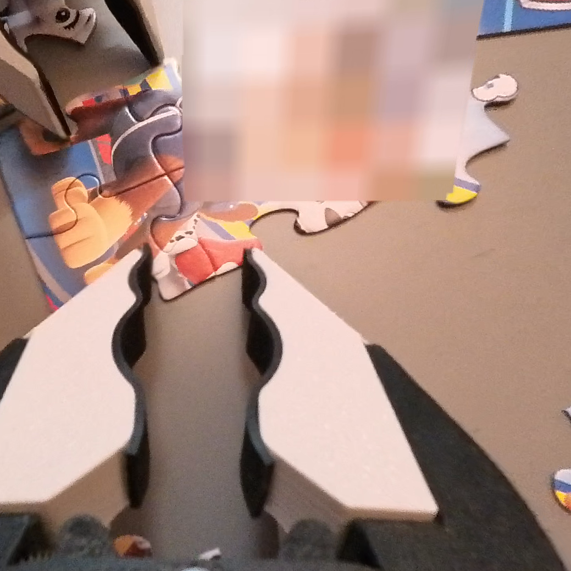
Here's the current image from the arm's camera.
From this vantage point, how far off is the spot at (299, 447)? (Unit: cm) Somewhere near 7.3 cm.
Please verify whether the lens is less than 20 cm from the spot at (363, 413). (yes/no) yes
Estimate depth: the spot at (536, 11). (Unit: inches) 7.7 in or so.
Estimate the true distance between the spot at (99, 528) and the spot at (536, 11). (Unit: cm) It's about 22.8 cm.
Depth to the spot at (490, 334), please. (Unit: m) Looks like 0.163 m.
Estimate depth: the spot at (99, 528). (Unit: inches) 2.2 in or so.
